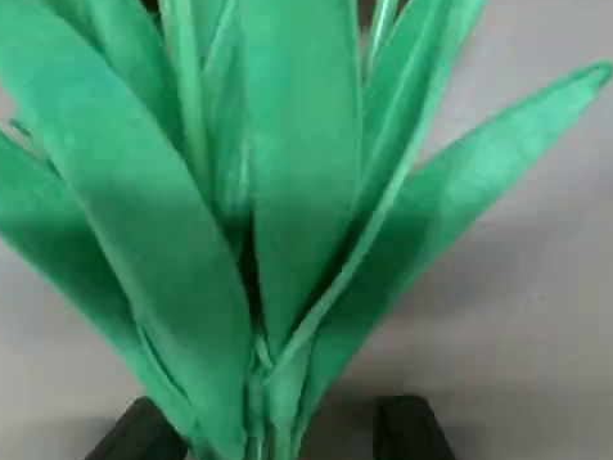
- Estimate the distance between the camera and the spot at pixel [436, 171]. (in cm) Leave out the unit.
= 10.8
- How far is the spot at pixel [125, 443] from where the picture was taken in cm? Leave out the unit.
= 11.4
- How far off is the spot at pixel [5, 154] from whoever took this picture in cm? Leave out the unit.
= 10.1
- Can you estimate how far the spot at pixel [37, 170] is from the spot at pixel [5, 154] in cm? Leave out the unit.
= 0.6
